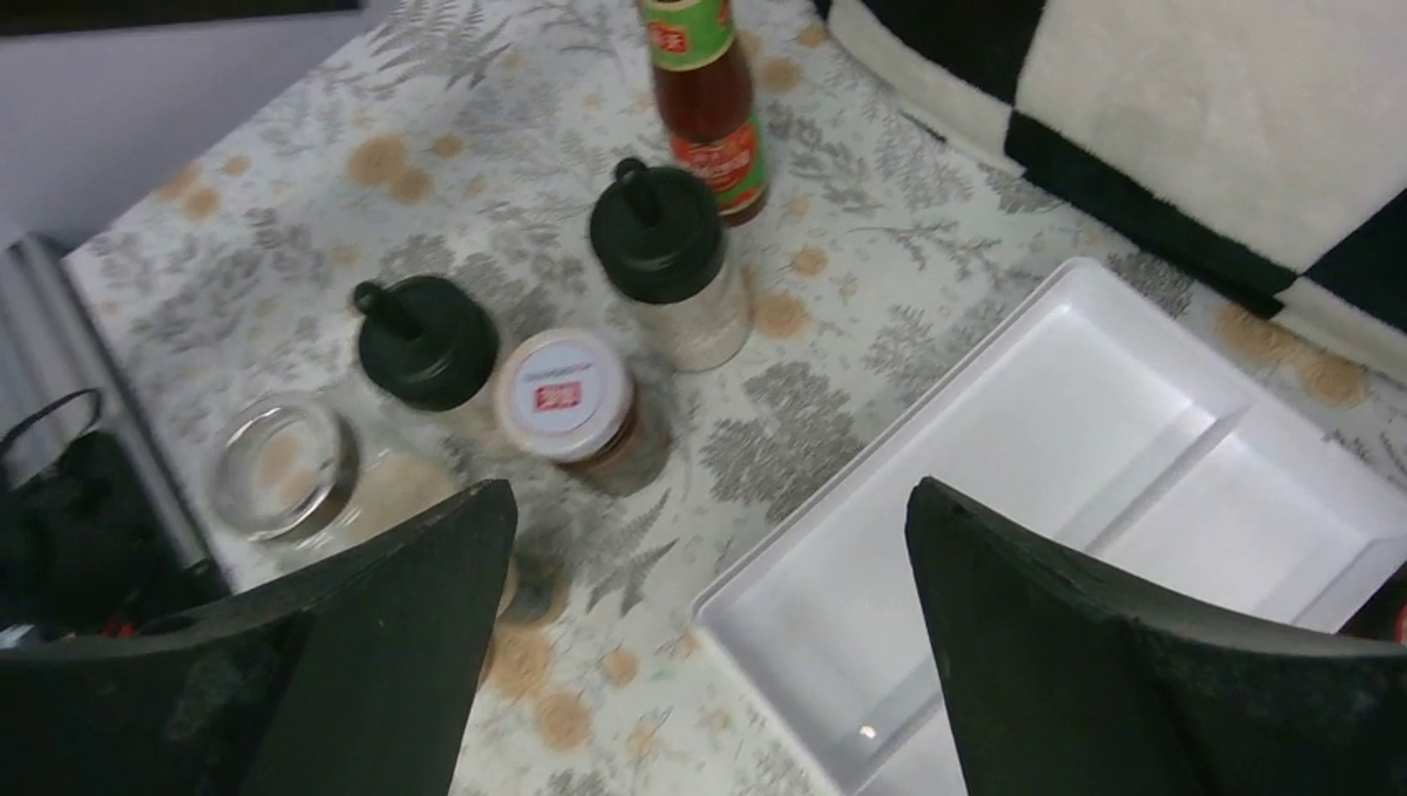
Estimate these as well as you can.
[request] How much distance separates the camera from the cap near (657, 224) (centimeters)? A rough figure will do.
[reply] 32 centimeters.
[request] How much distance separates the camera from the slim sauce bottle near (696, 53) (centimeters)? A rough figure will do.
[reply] 32 centimeters.
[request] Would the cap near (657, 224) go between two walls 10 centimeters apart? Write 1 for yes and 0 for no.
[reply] 1
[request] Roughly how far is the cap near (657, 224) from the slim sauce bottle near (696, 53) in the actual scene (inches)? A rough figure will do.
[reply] 3 inches.
